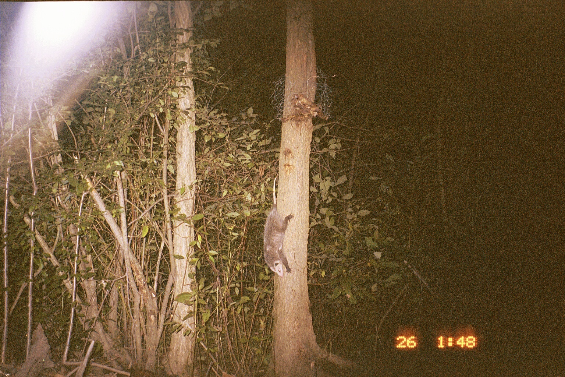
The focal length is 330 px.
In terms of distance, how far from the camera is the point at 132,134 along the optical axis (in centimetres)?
319

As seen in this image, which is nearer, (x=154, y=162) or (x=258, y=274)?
(x=154, y=162)

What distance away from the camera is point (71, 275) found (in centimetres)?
269

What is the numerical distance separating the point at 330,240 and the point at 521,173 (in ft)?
11.5

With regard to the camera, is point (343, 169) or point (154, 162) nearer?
point (154, 162)

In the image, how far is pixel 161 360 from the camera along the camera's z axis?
3.08m

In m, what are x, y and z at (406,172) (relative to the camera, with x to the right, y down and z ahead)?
(1.54, -0.19, 4.04)

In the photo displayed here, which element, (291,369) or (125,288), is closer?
(291,369)

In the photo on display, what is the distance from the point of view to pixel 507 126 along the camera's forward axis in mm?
4949

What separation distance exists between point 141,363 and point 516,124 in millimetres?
5850

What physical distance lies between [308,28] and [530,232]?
14.9 feet

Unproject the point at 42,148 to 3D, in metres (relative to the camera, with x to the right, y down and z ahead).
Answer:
(-2.14, -0.36, 2.90)

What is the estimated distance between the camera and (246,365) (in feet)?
10.2

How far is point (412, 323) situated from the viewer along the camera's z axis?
3730 millimetres

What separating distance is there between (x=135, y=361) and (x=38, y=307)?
103cm

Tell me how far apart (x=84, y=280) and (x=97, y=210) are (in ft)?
2.51

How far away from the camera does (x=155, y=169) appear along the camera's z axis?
297cm

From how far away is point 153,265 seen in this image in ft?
11.2

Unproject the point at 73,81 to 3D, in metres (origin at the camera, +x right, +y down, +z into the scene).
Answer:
(-1.87, -0.95, 2.91)

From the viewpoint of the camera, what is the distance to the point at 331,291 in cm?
355

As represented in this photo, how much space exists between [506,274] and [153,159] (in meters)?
4.77
